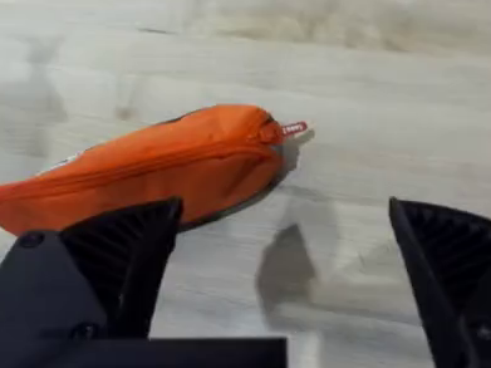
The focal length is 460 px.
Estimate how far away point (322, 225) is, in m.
0.385
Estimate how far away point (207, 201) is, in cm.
35.5
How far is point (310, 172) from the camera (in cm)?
39.4
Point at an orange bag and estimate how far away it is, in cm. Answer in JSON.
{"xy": [202, 157], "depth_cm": 32.8}
